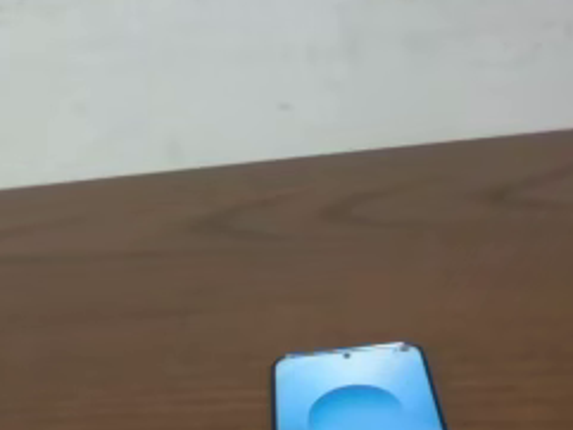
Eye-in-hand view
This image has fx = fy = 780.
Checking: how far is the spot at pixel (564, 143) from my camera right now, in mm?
Around 604 mm.
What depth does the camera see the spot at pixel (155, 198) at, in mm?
Around 580 mm.
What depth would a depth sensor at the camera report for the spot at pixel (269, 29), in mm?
Around 577 mm.
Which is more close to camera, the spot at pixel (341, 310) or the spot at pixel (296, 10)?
The spot at pixel (341, 310).
